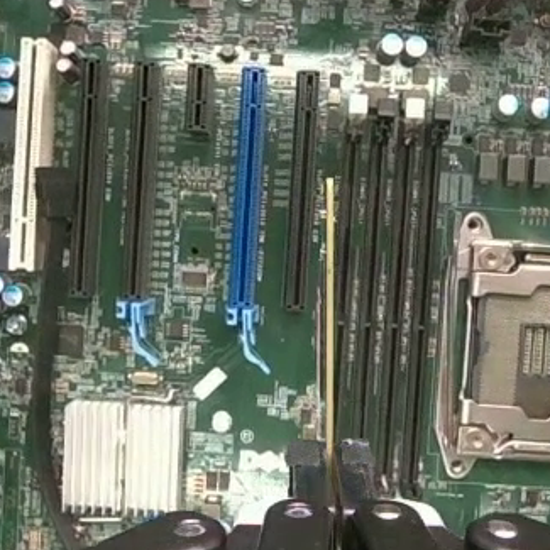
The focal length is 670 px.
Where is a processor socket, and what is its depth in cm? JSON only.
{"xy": [542, 317], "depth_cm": 25.4}
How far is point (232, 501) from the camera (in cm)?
26.1
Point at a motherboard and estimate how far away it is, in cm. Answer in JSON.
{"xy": [503, 126], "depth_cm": 25.5}
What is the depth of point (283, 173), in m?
0.26
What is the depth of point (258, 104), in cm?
24.7
